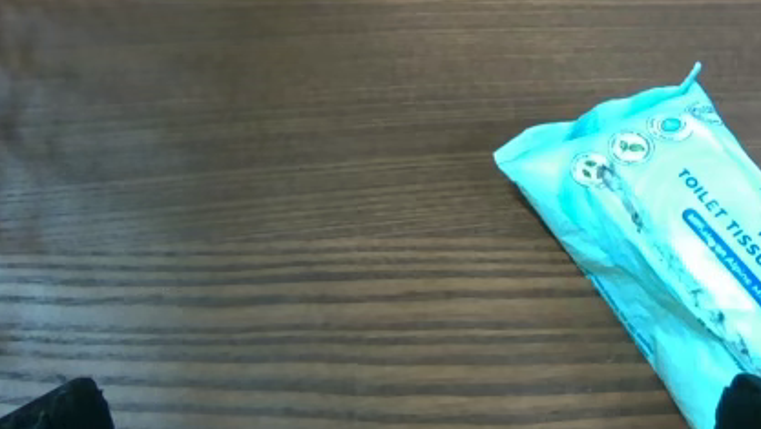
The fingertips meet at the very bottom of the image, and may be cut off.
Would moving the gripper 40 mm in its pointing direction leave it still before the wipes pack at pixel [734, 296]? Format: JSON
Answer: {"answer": true}
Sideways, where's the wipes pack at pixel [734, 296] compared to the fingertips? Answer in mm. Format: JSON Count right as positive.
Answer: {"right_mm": 93}
